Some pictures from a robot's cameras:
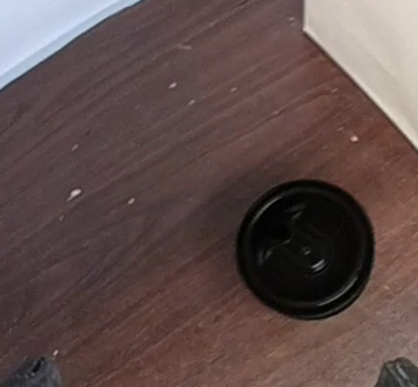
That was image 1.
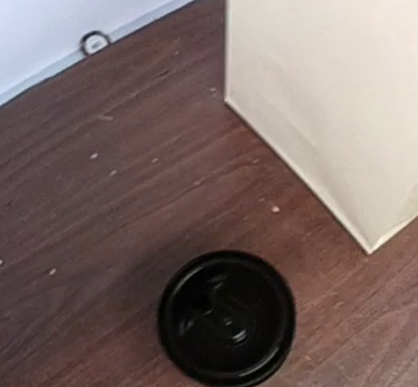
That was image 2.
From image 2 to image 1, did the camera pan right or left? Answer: left
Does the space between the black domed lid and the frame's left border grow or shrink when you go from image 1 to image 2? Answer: shrink
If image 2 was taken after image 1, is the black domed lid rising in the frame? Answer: no
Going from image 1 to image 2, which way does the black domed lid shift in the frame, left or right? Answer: left
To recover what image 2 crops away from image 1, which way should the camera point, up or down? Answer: down
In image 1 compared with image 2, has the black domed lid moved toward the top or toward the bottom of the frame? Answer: toward the top
